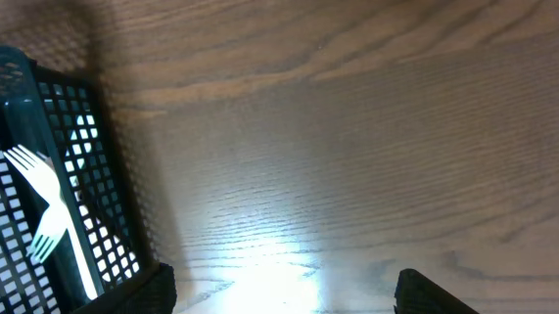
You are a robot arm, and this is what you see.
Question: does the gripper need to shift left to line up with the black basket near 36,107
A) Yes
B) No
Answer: A

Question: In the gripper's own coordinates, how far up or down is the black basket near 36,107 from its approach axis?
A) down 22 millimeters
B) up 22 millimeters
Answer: B

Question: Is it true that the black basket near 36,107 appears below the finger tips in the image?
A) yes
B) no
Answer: B

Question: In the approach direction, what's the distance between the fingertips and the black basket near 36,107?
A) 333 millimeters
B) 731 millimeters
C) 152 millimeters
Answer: C

